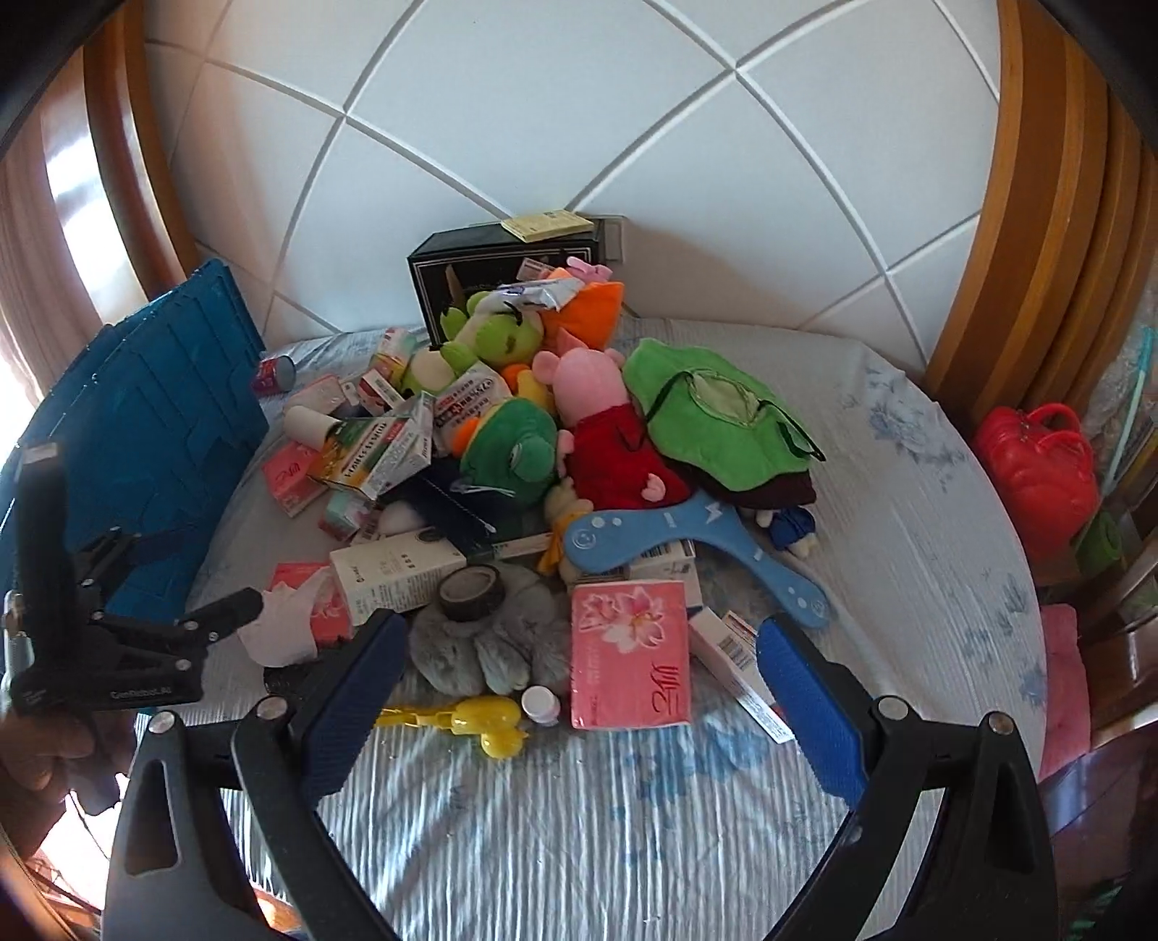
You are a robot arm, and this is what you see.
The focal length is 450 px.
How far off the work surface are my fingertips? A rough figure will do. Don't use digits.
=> twenty-six centimetres
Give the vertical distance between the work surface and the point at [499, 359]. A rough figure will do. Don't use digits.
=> eleven centimetres
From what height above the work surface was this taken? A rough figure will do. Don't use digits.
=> thirty-eight centimetres
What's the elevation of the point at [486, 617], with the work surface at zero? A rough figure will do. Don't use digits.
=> seven centimetres
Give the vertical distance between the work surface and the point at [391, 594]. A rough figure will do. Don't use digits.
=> eight centimetres
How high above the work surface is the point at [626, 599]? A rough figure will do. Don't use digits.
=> seven centimetres
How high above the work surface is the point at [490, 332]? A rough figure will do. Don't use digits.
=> fourteen centimetres
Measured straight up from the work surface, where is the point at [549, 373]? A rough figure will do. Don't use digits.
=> eleven centimetres
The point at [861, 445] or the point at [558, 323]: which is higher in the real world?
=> the point at [558, 323]
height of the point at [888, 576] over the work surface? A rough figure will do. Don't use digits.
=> zero centimetres
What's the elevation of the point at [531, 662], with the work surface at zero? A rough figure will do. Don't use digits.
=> five centimetres
